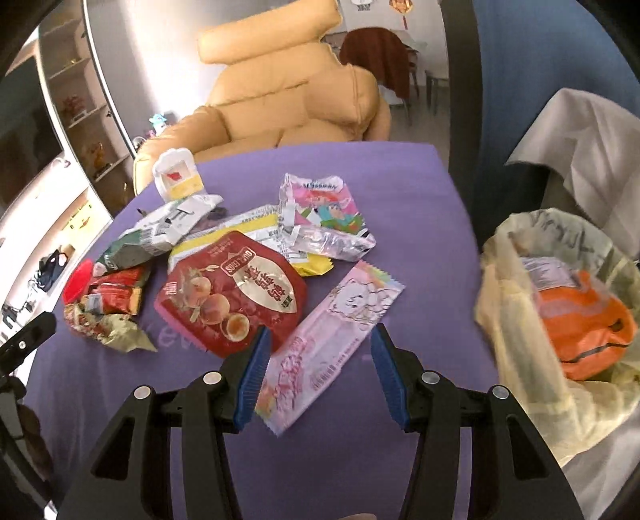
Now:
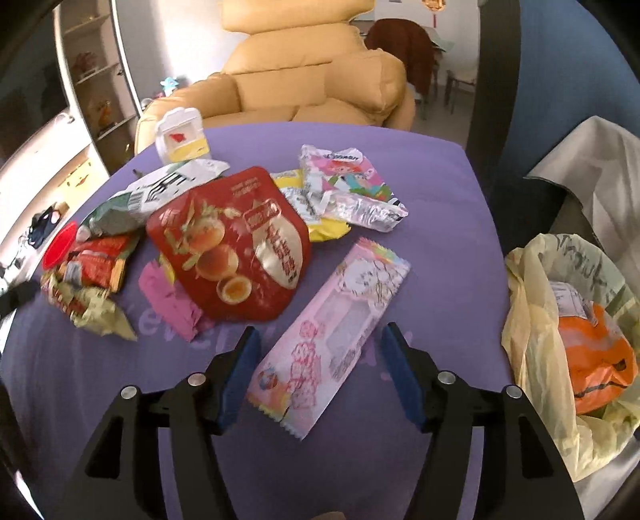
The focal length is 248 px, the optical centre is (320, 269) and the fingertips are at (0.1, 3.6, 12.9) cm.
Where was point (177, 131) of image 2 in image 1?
[173, 170]
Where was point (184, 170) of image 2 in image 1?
[184, 206]
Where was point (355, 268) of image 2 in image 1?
[346, 291]
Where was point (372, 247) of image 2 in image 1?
[367, 269]
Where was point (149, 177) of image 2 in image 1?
[153, 215]
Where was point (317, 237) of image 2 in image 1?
[303, 273]
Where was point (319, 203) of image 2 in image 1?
[289, 236]
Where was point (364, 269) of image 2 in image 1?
[355, 292]
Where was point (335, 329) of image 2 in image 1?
[322, 346]
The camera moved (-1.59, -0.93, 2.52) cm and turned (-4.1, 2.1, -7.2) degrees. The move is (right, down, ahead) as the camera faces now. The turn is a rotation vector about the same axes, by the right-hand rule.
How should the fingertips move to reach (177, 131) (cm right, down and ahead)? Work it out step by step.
Same point in image 1: (173, 170)
Lens distortion: too large to triangulate
Depth by eye ≈ 21.6 cm
Right of the camera ≈ -16.4 cm
Down from the camera ≈ -15.8 cm
Offset = (right, down, depth) - fingertips = (-16.4, -15.8, 21.6) - (0.1, 3.6, 12.9) = (-16.5, -19.4, 8.7) cm
Would closing now pinch that exact spot? no
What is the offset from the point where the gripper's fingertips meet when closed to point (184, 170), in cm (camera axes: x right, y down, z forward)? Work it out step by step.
Same point in image 1: (184, 206)
Lens distortion: too large to triangulate
Depth by eye ≈ 14.6 cm
Right of the camera ≈ -9.6 cm
Down from the camera ≈ -7.0 cm
Offset = (right, down, depth) - fingertips = (-9.6, -7.0, 14.6) - (0.1, 3.6, 12.9) = (-9.7, -10.6, 1.7) cm
Would closing now pinch that exact spot? no
